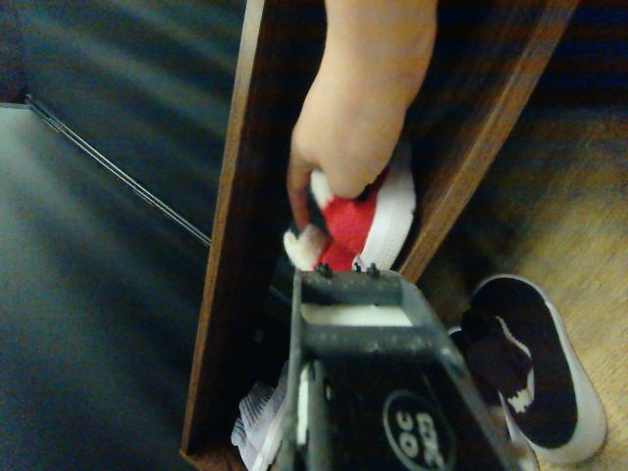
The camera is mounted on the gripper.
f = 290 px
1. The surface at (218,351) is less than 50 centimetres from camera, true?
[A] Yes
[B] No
A
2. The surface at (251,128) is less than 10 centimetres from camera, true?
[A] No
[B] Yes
A
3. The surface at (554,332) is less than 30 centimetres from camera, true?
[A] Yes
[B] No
A
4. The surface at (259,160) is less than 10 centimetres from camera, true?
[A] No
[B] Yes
A
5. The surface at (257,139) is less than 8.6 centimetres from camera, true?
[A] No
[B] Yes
A
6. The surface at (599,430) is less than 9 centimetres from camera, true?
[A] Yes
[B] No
B
